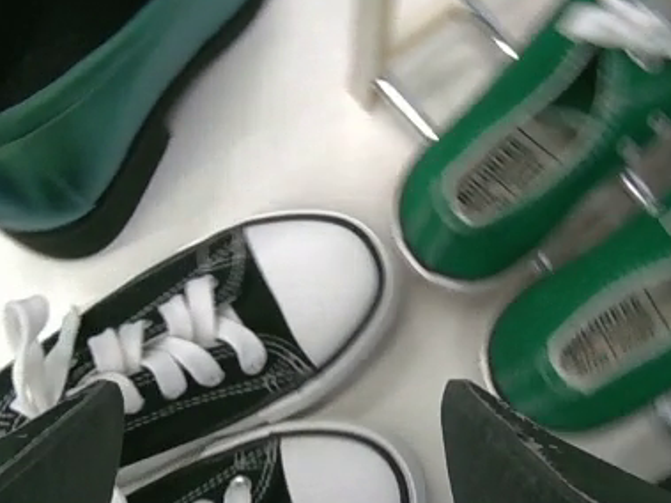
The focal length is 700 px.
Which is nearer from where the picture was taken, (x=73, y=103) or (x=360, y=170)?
(x=73, y=103)

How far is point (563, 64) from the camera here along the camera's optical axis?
267 millimetres

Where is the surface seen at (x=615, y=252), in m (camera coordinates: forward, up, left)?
(0.260, -0.001, -0.102)

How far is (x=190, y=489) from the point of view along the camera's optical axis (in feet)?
0.89

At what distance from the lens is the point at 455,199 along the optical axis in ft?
0.81

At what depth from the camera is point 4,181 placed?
0.878 ft

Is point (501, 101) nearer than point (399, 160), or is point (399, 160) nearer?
point (501, 101)

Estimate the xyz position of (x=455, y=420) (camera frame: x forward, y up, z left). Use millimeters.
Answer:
(142, -35, -25)

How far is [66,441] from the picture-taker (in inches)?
4.29

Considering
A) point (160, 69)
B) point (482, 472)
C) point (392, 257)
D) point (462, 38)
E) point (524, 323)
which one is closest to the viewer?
point (482, 472)

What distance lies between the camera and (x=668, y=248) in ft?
0.83

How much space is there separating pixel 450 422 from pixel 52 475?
0.267 feet

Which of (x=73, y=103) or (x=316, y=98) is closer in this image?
(x=73, y=103)

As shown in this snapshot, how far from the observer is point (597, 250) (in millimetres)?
266

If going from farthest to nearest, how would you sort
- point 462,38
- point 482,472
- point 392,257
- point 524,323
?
1. point 462,38
2. point 392,257
3. point 524,323
4. point 482,472

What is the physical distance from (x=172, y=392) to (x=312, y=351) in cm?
6.0

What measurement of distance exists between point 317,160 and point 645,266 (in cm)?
16.5

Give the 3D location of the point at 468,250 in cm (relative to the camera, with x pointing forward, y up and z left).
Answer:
(25.3, 0.0, -4.7)

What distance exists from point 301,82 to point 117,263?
13.2 centimetres

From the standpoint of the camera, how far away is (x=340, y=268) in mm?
296

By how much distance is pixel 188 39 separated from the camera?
321mm

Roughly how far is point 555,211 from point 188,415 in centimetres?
16.1

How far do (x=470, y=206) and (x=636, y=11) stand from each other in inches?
3.49
